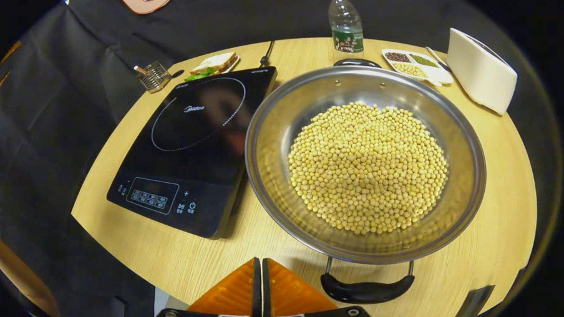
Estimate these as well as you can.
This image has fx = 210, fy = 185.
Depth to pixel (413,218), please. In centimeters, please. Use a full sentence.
Looking through the camera, pixel (413,218) is about 17 centimetres away.
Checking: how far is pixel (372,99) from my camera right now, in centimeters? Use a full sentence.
Pixel (372,99) is at a depth of 26 centimetres.
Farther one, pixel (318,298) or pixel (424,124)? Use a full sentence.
Of pixel (318,298) and pixel (424,124), the more distant from the viewpoint is pixel (424,124).
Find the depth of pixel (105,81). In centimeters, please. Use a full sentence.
Measured from the camera, pixel (105,81) is 57 centimetres away.
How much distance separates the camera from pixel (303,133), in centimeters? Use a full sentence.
The range from the camera to pixel (303,133) is 26 centimetres.
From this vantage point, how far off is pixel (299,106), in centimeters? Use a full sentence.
In this image, the depth of pixel (299,106) is roughly 26 centimetres.
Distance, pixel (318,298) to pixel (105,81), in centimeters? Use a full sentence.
Pixel (318,298) and pixel (105,81) sit about 106 centimetres from each other.
